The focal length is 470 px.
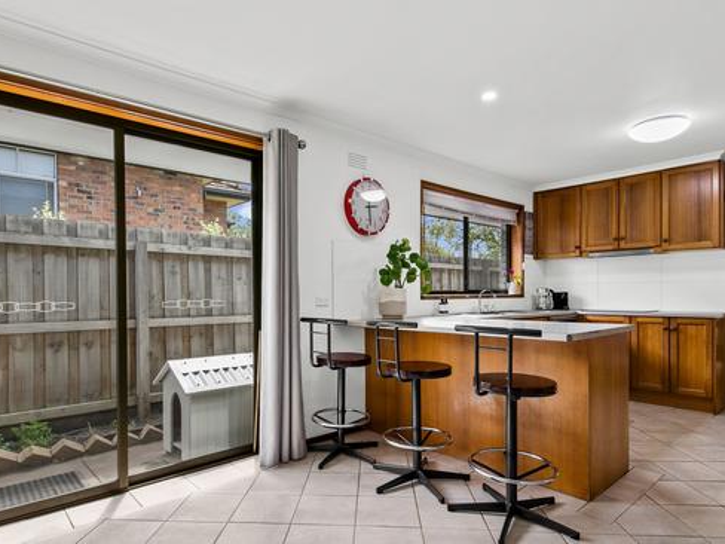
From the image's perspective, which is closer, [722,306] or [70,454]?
[70,454]

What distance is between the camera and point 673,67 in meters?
2.74

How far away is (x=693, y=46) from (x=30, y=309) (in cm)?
387

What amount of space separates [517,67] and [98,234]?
2711mm

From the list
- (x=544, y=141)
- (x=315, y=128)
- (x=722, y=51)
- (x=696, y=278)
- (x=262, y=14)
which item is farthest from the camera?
(x=696, y=278)

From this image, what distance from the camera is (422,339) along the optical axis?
3.40 m

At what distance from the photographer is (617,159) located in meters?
4.69

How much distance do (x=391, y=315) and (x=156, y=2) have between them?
8.30 ft

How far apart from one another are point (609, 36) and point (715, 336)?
320 centimetres

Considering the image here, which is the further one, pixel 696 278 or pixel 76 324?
pixel 696 278

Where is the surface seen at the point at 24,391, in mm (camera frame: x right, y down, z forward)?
(-1989, 704, 2617)

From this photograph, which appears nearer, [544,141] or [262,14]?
[262,14]

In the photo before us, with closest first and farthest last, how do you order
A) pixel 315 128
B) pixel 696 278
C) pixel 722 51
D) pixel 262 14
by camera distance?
1. pixel 262 14
2. pixel 722 51
3. pixel 315 128
4. pixel 696 278

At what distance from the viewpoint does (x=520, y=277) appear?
5.58 m

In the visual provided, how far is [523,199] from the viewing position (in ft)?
18.6

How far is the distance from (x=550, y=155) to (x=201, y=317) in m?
3.47

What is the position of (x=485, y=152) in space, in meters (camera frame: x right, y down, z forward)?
(1.12, -1.10, 4.38)

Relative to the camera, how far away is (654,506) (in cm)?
250

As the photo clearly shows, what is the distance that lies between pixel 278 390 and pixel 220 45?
2038 mm

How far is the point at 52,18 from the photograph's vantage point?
207 cm

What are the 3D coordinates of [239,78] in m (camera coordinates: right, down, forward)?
(-0.75, -1.17, 2.78)

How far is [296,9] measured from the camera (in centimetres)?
211

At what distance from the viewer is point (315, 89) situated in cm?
297
